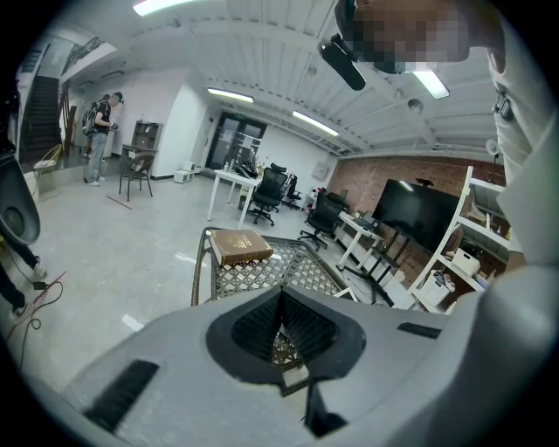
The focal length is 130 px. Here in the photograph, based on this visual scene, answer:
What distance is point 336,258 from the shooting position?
91.39 inches

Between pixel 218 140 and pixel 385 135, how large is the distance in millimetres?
5299

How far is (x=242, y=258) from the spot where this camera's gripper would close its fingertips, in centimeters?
35.7

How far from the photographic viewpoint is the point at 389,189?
165.3cm

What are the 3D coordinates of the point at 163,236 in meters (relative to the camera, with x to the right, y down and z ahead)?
(-1.263, 0.156, 1.175)

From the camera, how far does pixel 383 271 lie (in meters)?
1.75

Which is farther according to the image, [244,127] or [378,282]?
[244,127]

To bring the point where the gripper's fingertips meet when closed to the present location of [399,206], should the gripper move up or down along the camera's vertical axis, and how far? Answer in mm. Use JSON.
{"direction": "up", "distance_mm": 273}

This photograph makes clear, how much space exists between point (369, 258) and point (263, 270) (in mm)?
2430

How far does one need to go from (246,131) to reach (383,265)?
18.499 feet

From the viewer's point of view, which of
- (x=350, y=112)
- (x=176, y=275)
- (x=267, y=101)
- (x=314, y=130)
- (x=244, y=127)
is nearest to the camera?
(x=176, y=275)

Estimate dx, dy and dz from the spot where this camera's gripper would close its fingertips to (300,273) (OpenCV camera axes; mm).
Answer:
(88, 169, 430)

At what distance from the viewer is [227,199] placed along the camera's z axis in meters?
3.02

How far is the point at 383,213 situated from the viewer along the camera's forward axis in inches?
66.38

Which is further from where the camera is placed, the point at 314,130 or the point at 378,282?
the point at 314,130

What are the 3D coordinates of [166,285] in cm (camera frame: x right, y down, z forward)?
(-86.2, 49.2, 77.0)

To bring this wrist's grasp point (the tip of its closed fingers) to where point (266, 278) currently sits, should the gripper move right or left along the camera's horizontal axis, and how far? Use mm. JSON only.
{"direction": "left", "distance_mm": 49}

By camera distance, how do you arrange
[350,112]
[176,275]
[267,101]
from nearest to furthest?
[176,275] → [350,112] → [267,101]

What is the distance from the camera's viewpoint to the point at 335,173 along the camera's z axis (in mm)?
4577

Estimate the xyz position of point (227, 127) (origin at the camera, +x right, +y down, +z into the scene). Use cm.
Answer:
(-193.3, -357.6, 418.0)

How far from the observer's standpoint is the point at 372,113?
1.74 metres

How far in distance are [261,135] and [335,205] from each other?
151.62 inches

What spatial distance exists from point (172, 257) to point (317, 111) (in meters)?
3.96

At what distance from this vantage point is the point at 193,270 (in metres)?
1.03

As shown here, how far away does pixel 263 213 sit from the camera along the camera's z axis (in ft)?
8.76

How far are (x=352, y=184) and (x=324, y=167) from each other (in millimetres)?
1672

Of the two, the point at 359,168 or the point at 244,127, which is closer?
the point at 359,168
